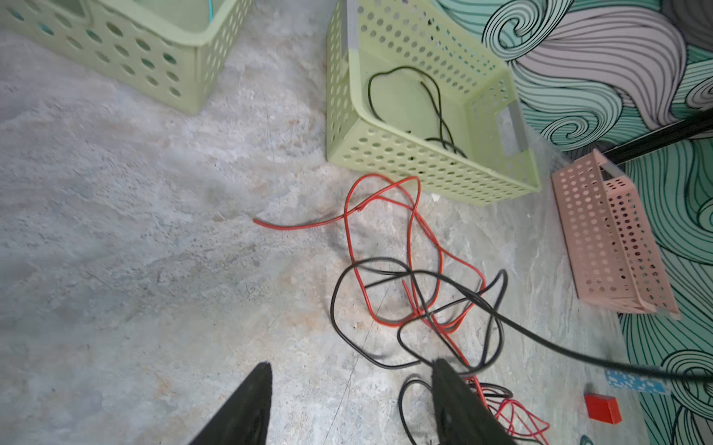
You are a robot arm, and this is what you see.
distance from camera to the spot at pixel (424,288) (centimetres)?
Answer: Estimated at 29.4cm.
Judging from the image, how far is the spot at pixel (286,73) from the spot at pixel (135,286) (centimetres)?
Answer: Straight line: 23.9cm.
What distance is there between the spot at pixel (555,237) and the spot at pixel (261,313) (centimetres)?
Answer: The distance is about 56.3cm.
distance from camera to the spot at pixel (261,313) (centimetres)?
Answer: About 20.2cm.
camera to the spot at pixel (555,237) distance pls
Give it in centimetres.
Answer: Somewhere near 49.6cm.
How far does the spot at pixel (202,213) lie from the point of view of this shot (centimetres)?
Answer: 20.0cm or so.
